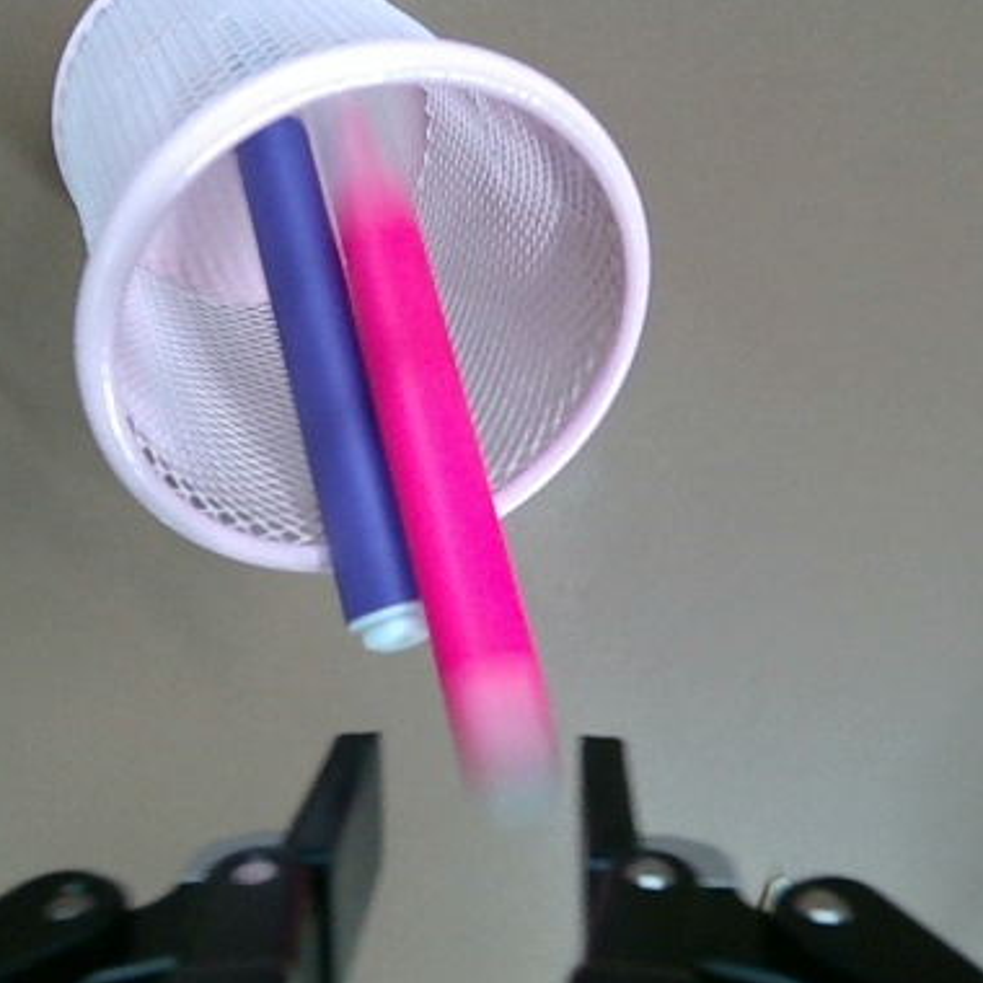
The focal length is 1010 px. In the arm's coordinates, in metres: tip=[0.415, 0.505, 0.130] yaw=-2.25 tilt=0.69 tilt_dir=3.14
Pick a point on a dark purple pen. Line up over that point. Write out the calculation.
Dark purple pen: at (316, 381)
Spot straight below the gripper: (263, 389)
Offset right in the image ≈ -0.006 m (as if seen from straight overhead; perspective puts the point's pixel right of the landing spot)
Offset up in the image ≈ 0.055 m
Image right, in the arm's axes = (cos(yaw), sin(yaw)) = (cos(-2.25), sin(-2.25)) = (-0.628, -0.778)
Image up, in the arm's axes = (-sin(yaw), cos(yaw)) = (0.778, -0.628)
Move = offset right × image right + offset up × image up = -0.006 × (-0.628, -0.778) + 0.055 × (0.778, -0.628) = (0.047, -0.030) m
New position = tip + move = (0.415, 0.505) + (0.047, -0.030) = (0.462, 0.475) m
Length of the move = √(0.047² + (-0.030)²) = 0.056 m
Lined up before moving (within 0.02 m)? 0.056 ≥ 0.02, so no
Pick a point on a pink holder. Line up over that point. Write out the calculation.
Pink holder: at (614, 249)
Spot straight below the gripper: (263, 389)
Offset right in the image ≈ 0.046 m
Offset up in the image ≈ 0.070 m
Image right, in the arm's axes = (cos(yaw), sin(yaw)) = (cos(-2.25), sin(-2.25)) = (-0.628, -0.778)
Image up, in the arm's axes = (-sin(yaw), cos(yaw)) = (0.778, -0.628)
Move = offset right × image right + offset up × image up = 0.046 × (-0.628, -0.778) + 0.070 × (0.778, -0.628) = (0.026, -0.080) m
New position = tip + move = (0.415, 0.505) + (0.026, -0.080) = (0.441, 0.425) m
Length of the move = √(0.026² + (-0.080)²) = 0.084 m
Lined up before moving (within 0.02 m)? 0.084 ≥ 0.02, so no
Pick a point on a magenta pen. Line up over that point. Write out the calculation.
Magenta pen: at (425, 508)
Spot straight below the gripper: (263, 389)
Offset right in the image ≈ 0.001 m
Offset up in the image ≈ 0.046 m (as if seen from straight overhead; perspective puts the point's pixel below the landing spot)
Image right, in the arm's axes = (cos(yaw), sin(yaw)) = (cos(-2.25), sin(-2.25)) = (-0.628, -0.778)
Image up, in the arm's axes = (-sin(yaw), cos(yaw)) = (0.778, -0.628)
Move = offset right × image right + offset up × image up = 0.001 × (-0.628, -0.778) + 0.046 × (0.778, -0.628) = (0.035, -0.030) m
New position = tip + move = (0.415, 0.505) + (0.035, -0.030) = (0.450, 0.475) m
Length of the move = √(0.035² + (-0.030)²) = 0.046 m
Lined up before moving (within 0.02 m)? 0.046 ≥ 0.02, so no
